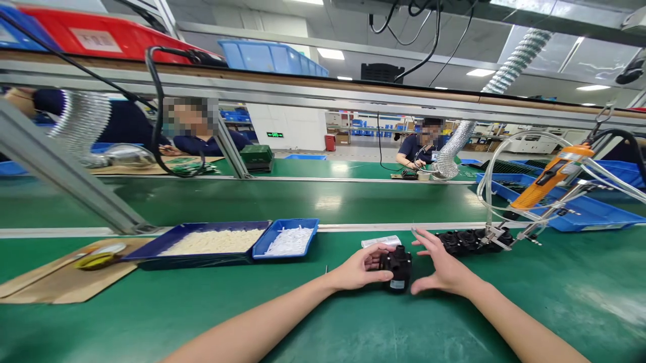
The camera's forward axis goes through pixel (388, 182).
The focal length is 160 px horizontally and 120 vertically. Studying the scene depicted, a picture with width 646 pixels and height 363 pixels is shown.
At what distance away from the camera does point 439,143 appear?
1384mm

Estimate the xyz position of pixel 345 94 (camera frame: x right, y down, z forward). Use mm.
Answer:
(-86, -232, 315)

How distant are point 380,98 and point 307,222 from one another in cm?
49.8

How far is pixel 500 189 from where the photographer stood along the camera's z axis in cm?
85.7

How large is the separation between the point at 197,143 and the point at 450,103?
1832 mm

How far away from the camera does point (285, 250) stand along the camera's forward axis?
1.356 ft

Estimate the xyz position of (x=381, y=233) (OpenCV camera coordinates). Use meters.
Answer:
(-0.021, 0.225, 0.514)

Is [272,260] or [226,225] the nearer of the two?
[272,260]

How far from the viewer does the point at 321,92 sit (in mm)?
312

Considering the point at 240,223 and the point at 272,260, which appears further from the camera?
the point at 240,223

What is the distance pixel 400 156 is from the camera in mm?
1311

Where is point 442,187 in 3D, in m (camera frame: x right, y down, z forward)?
(0.352, 0.050, 1.027)

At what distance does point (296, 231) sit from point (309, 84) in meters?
0.49

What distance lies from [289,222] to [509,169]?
1402mm

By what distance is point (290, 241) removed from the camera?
0.45 m

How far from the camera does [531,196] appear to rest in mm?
326

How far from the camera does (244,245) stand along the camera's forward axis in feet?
1.39

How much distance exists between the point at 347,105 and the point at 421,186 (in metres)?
0.78

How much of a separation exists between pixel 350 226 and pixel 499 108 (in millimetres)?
609

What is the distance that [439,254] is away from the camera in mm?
322
